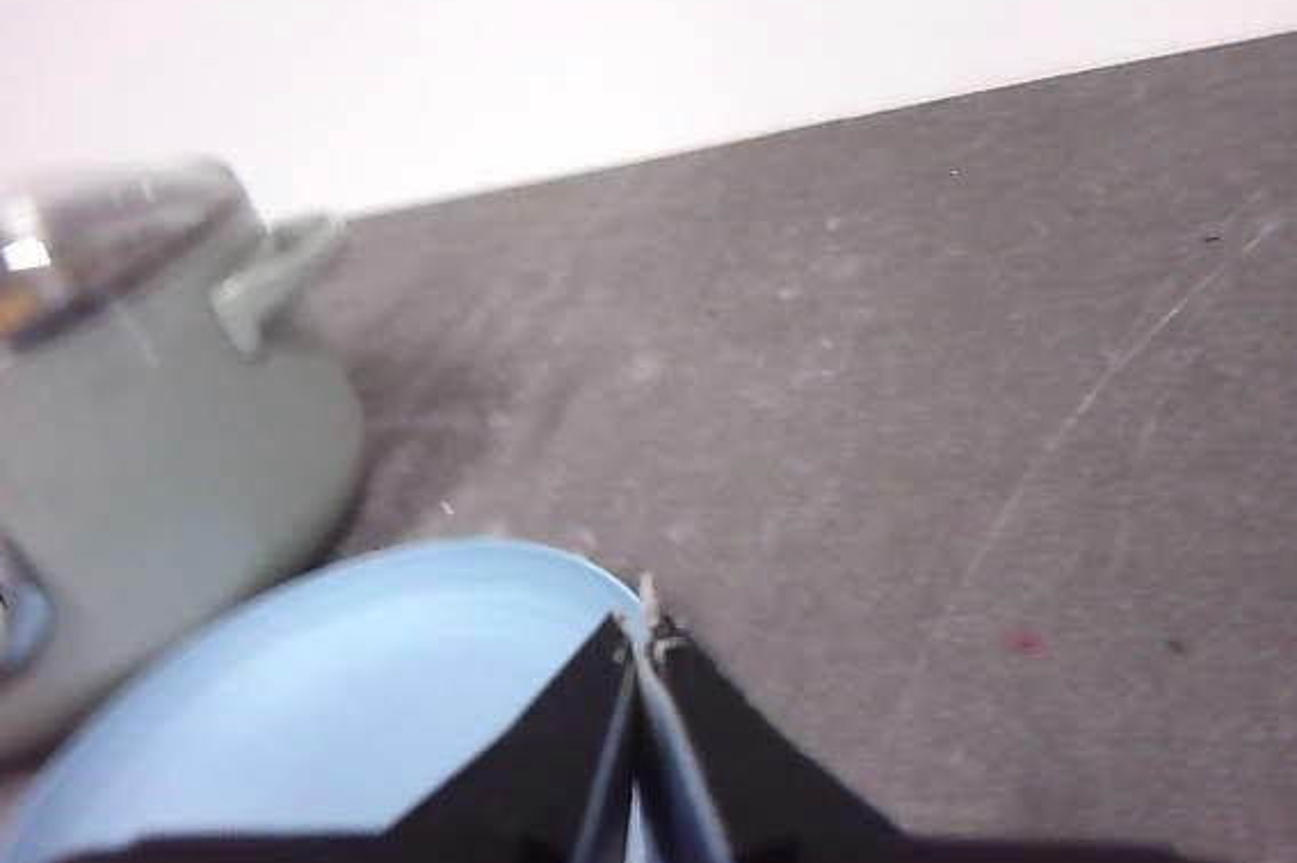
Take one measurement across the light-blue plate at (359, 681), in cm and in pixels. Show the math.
Actual span ≈ 19.1 cm
Edge pixels: (7, 831), (629, 591)
Span in the image = √((629 − 7)² + (831 − 591)²) = 667 px
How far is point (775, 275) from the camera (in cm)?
54.3
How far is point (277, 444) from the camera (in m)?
0.37
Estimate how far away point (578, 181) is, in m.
0.79
